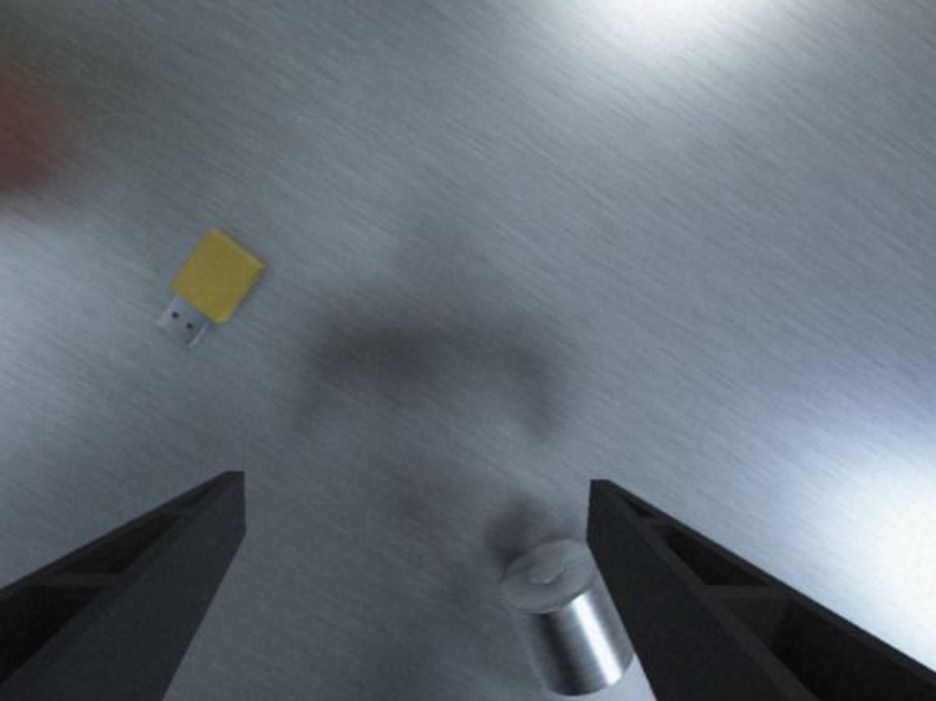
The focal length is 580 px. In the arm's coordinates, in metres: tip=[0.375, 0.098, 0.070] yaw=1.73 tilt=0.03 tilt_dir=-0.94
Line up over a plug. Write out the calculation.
Plug: at (209, 286)
Where the gripper would land: (421, 454)
Offset right in the picture ≈ -0.063 m
Offset up in the picture ≈ 0.054 m
Picture right, in the arm's axes = (cos(yaw), sin(yaw)) = (cos(1.73), sin(1.73)) = (-0.159, 0.987)
Picture up, in the arm's axes = (-sin(yaw), cos(yaw)) = (-0.987, -0.159)
Move = offset right × picture right + offset up × picture up = -0.063 × (-0.159, 0.987) + 0.054 × (-0.987, -0.159) = (-0.043, -0.071) m
Goal = tip + move = (0.375, 0.098) + (-0.043, -0.071) = (0.332, 0.027) m
Distance to move = √((-0.043)² + (-0.071)²) = 0.083 m
Lined up already (within 0.02 m)? 0.083 ≥ 0.02, so no
